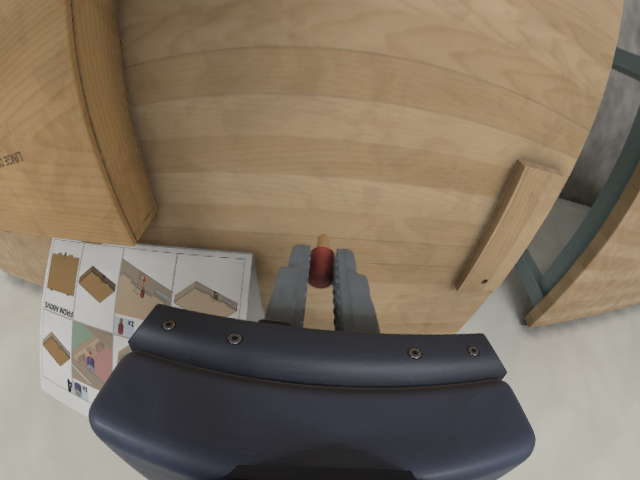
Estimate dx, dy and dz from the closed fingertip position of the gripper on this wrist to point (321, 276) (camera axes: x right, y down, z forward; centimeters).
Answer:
(0.0, 0.8, -1.2)

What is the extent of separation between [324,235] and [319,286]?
0.038 meters

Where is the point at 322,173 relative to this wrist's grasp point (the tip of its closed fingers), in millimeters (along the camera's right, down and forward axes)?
(1, -79, 99)

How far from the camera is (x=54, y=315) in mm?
289

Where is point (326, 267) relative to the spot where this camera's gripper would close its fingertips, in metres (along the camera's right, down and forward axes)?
(0.003, 0.003, -0.009)

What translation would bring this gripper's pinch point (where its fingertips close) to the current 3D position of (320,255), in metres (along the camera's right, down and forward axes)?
(-0.001, -0.004, -0.003)

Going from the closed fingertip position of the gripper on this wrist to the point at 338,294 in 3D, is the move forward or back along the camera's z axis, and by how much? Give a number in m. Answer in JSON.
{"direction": "back", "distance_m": 0.043}

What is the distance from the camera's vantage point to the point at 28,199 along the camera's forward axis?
0.193 metres

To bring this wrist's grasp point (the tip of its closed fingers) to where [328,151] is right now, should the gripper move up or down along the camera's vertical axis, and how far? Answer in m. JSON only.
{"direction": "up", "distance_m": 0.097}

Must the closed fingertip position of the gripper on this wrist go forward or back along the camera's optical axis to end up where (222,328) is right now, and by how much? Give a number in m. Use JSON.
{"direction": "back", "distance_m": 0.094}

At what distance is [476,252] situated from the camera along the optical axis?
1.061ft

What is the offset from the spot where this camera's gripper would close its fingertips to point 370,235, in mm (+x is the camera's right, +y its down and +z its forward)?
(60, -18, 155)

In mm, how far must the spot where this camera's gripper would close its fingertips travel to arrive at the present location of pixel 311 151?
128

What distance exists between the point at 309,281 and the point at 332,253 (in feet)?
0.077

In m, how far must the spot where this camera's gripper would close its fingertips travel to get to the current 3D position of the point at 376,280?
0.235

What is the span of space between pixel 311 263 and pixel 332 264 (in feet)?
0.041

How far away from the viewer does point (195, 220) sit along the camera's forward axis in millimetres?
308

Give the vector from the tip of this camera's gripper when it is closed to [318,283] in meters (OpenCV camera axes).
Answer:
(-0.002, 0.013, -0.008)

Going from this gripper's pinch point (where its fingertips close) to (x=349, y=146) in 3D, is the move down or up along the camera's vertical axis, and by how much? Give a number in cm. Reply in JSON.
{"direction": "up", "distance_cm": 10.1}

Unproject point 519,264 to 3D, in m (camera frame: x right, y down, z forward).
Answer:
(0.584, 0.072, 0.631)
